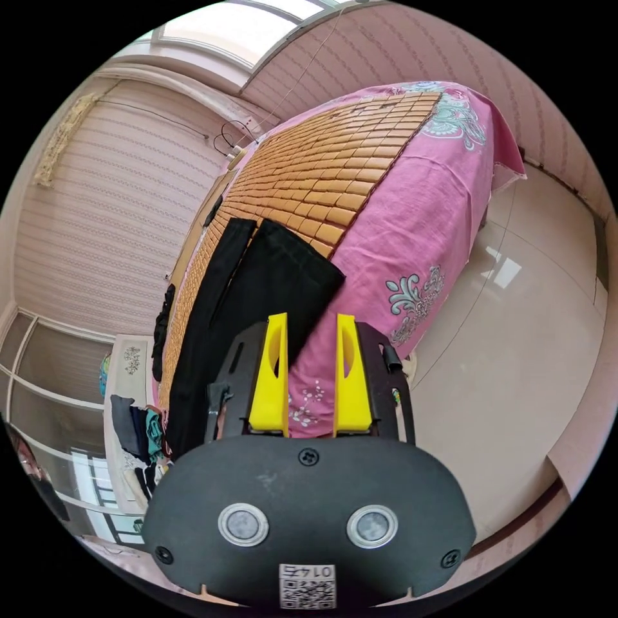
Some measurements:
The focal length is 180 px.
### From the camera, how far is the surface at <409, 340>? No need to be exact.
23 cm.

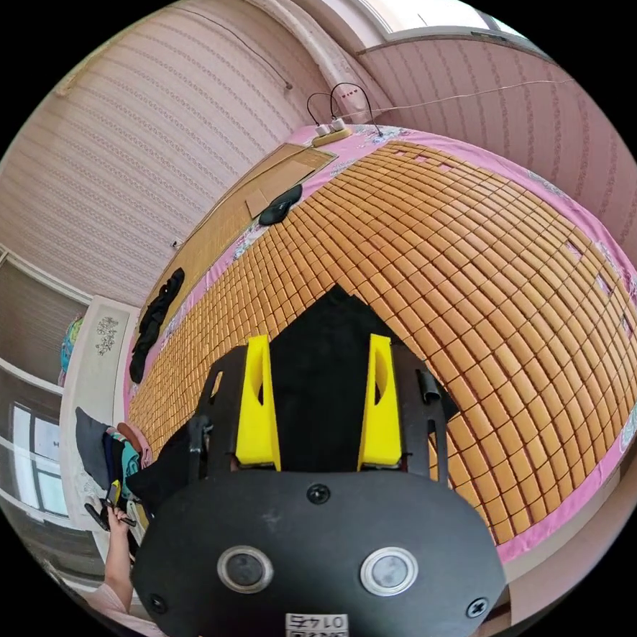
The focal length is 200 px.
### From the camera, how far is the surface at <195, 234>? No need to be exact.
111 cm.

